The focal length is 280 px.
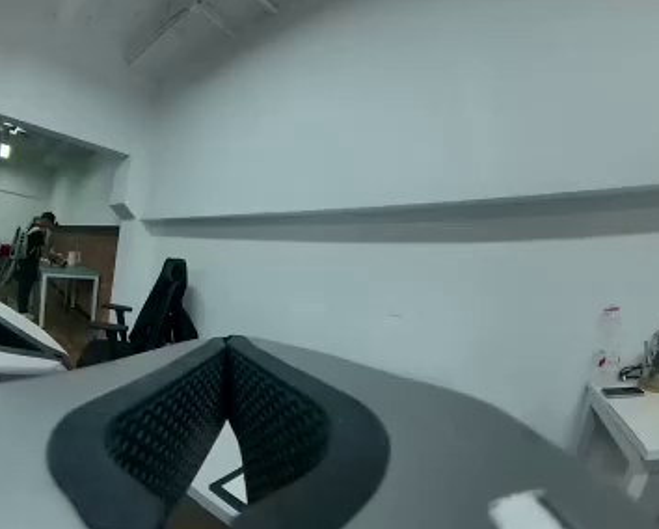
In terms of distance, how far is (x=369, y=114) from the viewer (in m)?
1.321

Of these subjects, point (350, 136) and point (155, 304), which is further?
point (155, 304)

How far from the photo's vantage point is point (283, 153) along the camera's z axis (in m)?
1.543

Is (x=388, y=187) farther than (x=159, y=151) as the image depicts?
No

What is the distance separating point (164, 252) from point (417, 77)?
7.829 ft

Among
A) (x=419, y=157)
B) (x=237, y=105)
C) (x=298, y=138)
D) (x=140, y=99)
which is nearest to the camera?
(x=419, y=157)

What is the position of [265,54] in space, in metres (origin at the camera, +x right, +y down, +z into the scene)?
(-0.373, -1.497, 1.628)

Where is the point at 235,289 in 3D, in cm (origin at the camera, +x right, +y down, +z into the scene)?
(-63.0, 18.9, 187.8)

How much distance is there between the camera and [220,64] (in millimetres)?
1859

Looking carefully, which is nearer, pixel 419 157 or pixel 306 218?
pixel 419 157

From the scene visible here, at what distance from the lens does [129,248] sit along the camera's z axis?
240.8 cm

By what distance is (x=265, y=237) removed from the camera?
178.1cm

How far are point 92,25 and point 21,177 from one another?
4.976 m

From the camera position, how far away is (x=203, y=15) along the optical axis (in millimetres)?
1577

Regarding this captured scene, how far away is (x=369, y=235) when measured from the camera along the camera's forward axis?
1485mm

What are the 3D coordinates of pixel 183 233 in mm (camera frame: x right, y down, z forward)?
(-1240, -232, 2178)

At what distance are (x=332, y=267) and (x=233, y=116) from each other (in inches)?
50.61

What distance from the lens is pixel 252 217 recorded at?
1.753m

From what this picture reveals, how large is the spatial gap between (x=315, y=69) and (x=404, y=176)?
34.59 inches

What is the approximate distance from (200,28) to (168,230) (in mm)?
1938

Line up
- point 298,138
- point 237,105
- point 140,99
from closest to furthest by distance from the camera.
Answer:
point 298,138 → point 237,105 → point 140,99

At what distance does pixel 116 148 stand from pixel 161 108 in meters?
0.682

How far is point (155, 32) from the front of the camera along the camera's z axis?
5.494 feet
